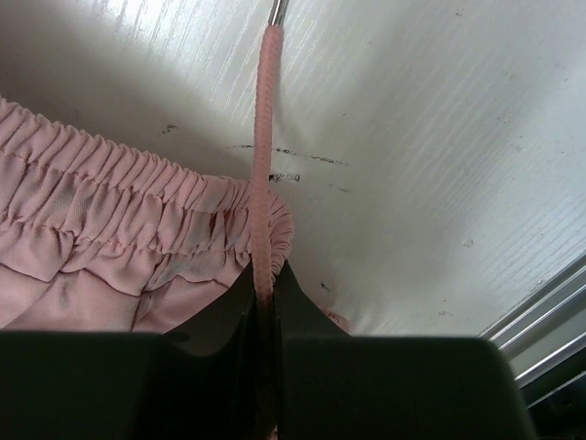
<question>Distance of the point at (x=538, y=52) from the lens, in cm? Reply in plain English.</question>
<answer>The point at (x=538, y=52) sits 12.0 cm from the camera.</answer>
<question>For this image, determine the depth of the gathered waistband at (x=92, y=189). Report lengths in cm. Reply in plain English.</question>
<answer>The photo places the gathered waistband at (x=92, y=189) at a depth of 12.3 cm.</answer>
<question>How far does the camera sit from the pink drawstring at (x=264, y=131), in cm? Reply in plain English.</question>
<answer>The estimated depth of the pink drawstring at (x=264, y=131) from the camera is 12.8 cm.</answer>
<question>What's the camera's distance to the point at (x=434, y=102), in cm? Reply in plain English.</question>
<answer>Along the camera's viewing axis, the point at (x=434, y=102) is 12.6 cm out.</answer>
